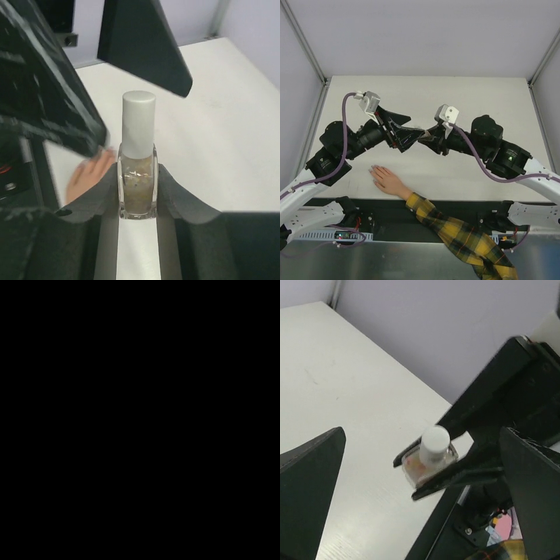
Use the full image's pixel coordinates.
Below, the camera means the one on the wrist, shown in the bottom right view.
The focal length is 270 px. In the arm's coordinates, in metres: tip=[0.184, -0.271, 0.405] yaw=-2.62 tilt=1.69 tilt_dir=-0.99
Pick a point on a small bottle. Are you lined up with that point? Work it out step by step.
Small bottle: at (429, 463)
Spot straight below the gripper: (421, 433)
Error right in the image ≈ 0.014 m
Error up in the image ≈ -0.006 m
Image right, in the arm's axes = (cos(yaw), sin(yaw)) = (cos(-2.62), sin(-2.62)) = (-0.867, -0.498)
Image up, in the arm's axes = (-sin(yaw), cos(yaw)) = (0.498, -0.867)
Move = error right * image right + error up * image up = 0.014 * (-0.867, -0.498) + (-0.006) * (0.498, -0.867) = (-0.015, -0.002) m
Target = tip + move = (0.184, -0.271) + (-0.015, -0.002) = (0.169, -0.273) m
Length of the move = sqrt((-0.015)^2 + (-0.002)^2) = 0.015 m
Lined up (within 0.02 m)? 0.015 < 0.02, so yes
